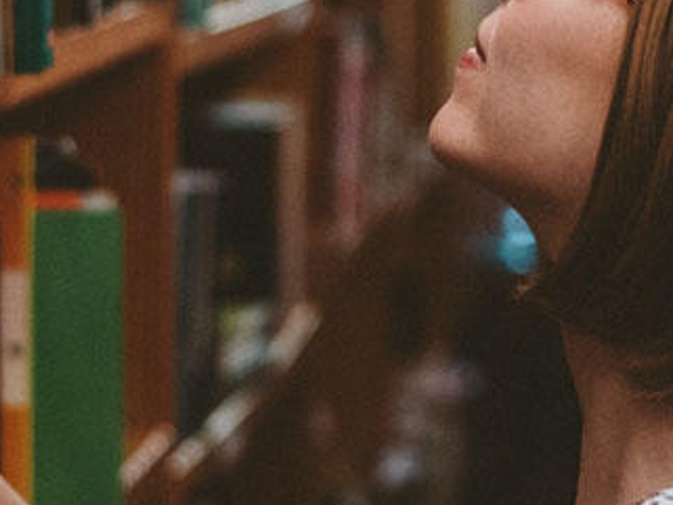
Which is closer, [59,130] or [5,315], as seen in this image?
[5,315]

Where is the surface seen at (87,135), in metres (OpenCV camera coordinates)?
(-0.23, -0.11, 2.06)

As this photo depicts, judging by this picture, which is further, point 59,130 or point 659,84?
point 59,130

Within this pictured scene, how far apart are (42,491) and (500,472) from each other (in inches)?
88.9

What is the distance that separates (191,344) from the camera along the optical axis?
233 centimetres

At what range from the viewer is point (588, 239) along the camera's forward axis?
3.62 feet

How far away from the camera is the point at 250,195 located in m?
2.79

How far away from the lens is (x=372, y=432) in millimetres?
4170

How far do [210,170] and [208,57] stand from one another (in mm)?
526

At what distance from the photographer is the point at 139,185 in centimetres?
205

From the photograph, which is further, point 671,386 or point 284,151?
point 284,151

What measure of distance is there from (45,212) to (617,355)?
0.61 m

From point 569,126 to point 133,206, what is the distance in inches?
38.7

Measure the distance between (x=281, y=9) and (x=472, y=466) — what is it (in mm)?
1954

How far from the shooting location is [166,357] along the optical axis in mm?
2078

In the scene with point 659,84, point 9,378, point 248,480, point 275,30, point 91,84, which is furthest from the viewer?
point 248,480

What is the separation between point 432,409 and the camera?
4.55m

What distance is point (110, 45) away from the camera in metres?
1.77

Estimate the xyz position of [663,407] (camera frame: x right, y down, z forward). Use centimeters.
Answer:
(17, 8, 114)

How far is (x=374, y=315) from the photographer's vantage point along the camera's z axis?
13.8ft

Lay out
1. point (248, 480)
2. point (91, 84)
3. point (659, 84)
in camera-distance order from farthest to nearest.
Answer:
point (248, 480) > point (91, 84) > point (659, 84)

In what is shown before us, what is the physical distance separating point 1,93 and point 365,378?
8.95 ft

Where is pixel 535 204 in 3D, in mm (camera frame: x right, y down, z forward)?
(105, -25, 1153)
